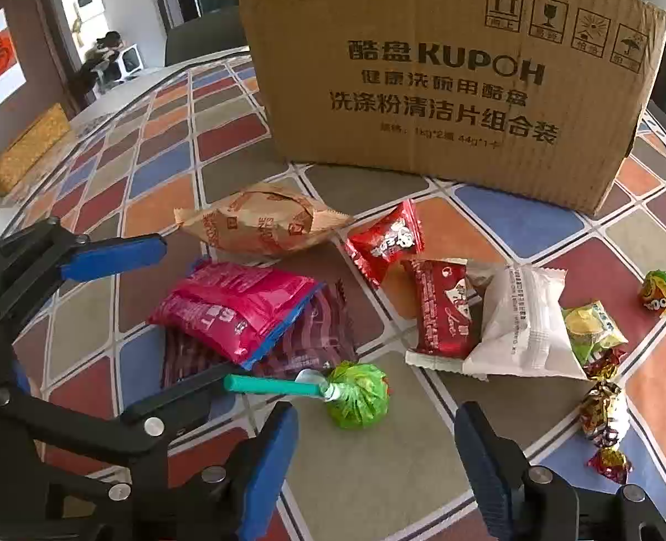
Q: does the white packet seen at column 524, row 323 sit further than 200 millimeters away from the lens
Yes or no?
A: No.
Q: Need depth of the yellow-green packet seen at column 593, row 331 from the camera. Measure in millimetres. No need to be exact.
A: Roughly 113 millimeters.
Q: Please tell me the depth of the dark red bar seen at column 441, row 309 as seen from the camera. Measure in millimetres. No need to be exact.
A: Roughly 131 millimeters.
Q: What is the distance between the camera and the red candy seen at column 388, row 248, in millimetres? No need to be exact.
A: Roughly 159 millimeters.
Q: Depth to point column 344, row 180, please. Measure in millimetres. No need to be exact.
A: Roughly 225 millimeters.
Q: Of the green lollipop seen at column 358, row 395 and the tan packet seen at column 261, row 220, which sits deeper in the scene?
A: The tan packet.
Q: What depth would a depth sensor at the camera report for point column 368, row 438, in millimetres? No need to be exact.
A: Roughly 121 millimeters.
